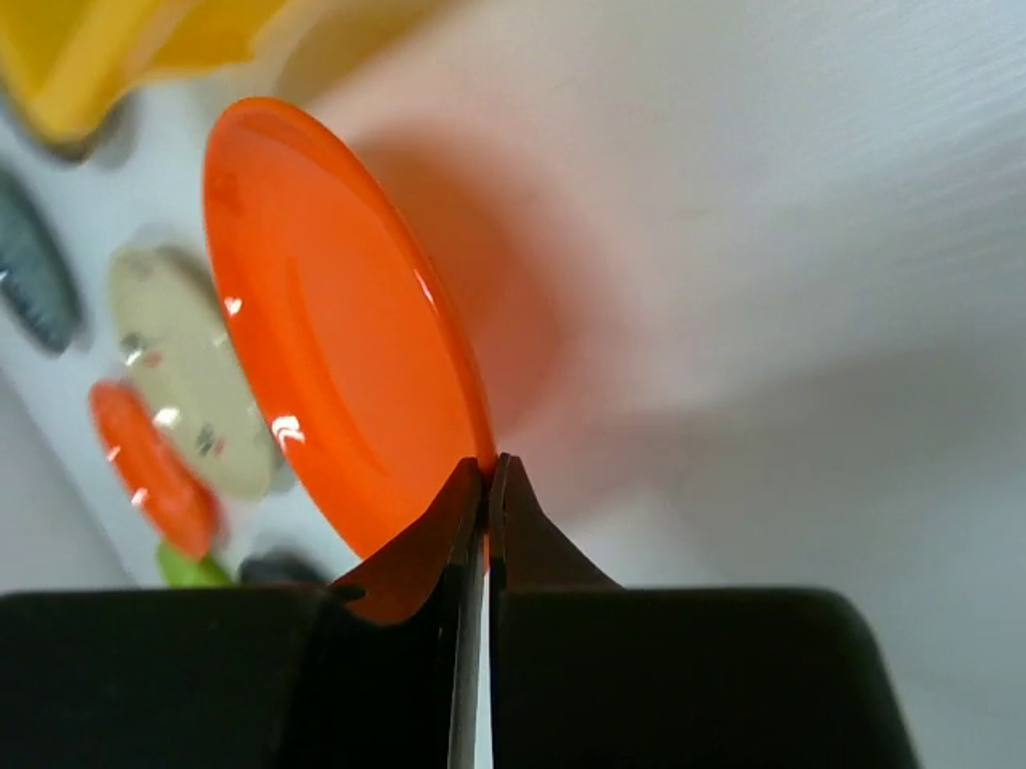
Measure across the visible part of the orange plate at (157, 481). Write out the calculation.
Actual span ≈ 15.0 cm
Edge pixels: (89, 389), (209, 548)
Span in the image = sqrt((209 - 89)^2 + (548 - 389)^2) = 199 px
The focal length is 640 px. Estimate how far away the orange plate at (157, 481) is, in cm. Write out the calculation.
Distance from the camera = focal length * actual span / span in the image = 640 * 15.0 / 199 = 48.2 cm
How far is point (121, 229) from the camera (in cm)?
35.0
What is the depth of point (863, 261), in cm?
12.8
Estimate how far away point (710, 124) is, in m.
0.134
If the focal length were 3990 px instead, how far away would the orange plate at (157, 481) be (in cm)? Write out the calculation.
Distance from the camera = focal length * actual span / span in the image = 3990 * 15.0 / 199 = 300.8 cm
